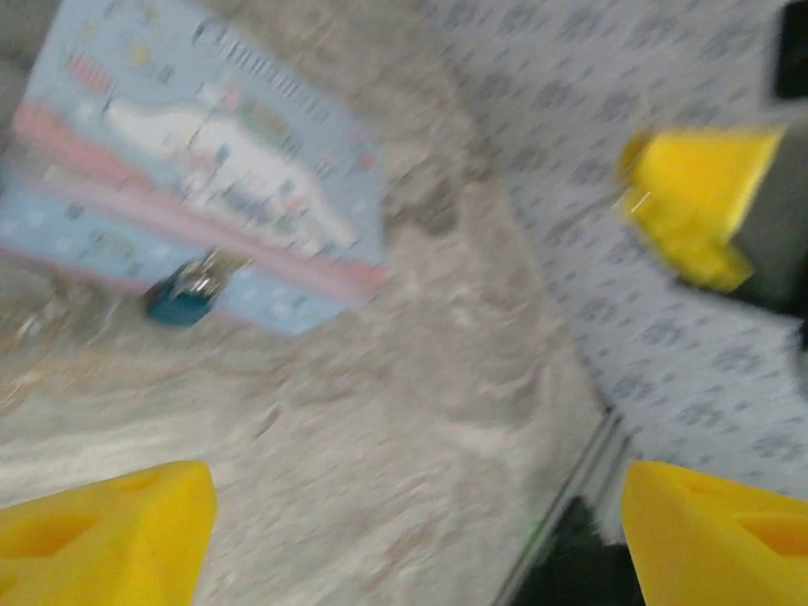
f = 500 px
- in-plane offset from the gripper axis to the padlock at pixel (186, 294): left: 111 millimeters, then down: 27 millimeters
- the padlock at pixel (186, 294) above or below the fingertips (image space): above
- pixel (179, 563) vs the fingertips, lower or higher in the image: lower
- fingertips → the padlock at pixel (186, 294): 186 millimeters
